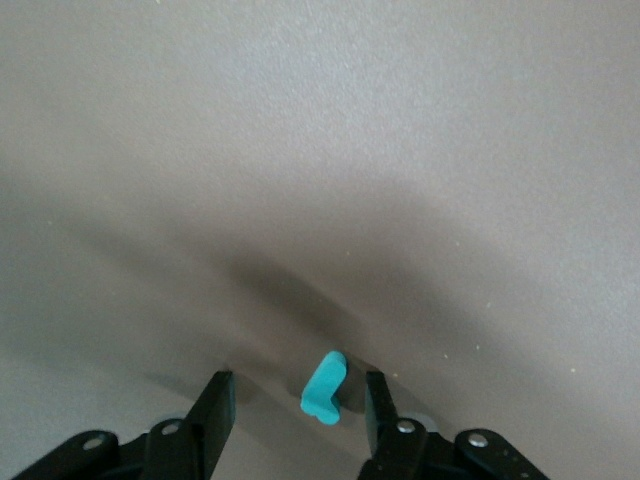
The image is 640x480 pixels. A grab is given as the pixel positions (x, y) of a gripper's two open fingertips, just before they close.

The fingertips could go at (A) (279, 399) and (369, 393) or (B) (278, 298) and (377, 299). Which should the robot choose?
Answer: A

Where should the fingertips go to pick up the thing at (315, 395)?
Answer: [[275, 381], [370, 387]]

